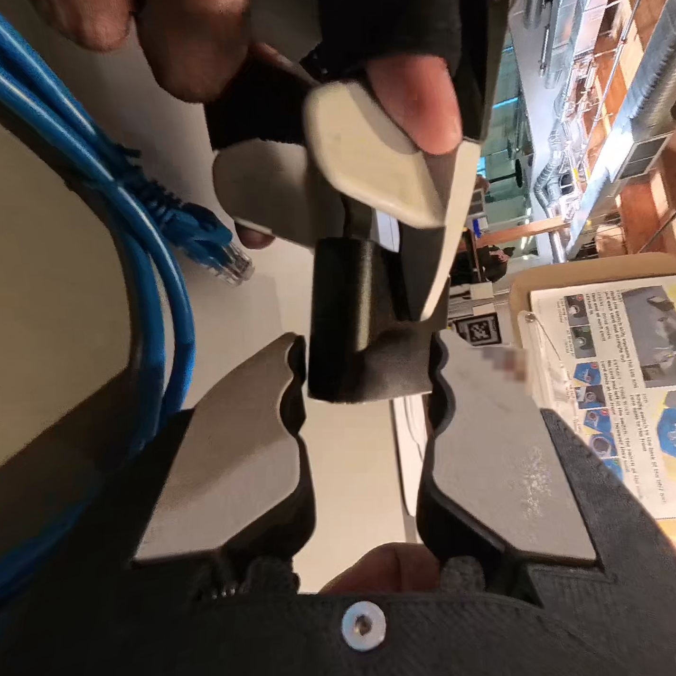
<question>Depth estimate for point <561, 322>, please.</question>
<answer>45.9 cm.</answer>
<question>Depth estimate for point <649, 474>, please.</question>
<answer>39.2 cm.</answer>
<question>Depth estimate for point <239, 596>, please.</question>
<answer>5.2 cm.</answer>
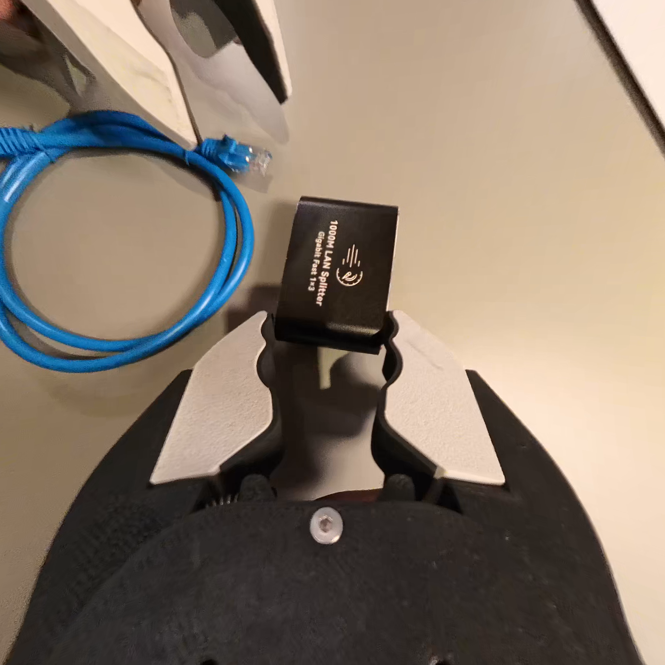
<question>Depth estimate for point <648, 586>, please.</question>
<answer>14.5 cm.</answer>
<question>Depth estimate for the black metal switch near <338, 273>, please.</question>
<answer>13.1 cm.</answer>
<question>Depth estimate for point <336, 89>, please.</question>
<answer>17.2 cm.</answer>
